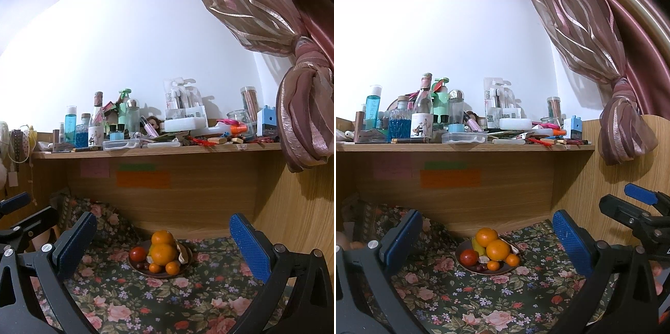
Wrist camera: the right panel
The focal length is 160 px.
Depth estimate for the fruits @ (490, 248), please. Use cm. 38.1
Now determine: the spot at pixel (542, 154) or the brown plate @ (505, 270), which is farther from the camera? spot at pixel (542, 154)
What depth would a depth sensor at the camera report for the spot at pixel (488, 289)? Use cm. 29.4
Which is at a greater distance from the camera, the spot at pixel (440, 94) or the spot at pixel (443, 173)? spot at pixel (443, 173)
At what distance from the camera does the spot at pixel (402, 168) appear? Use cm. 44.2
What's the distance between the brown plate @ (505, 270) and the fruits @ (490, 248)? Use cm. 7.5
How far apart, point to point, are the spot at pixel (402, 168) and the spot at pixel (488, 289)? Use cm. 44.4
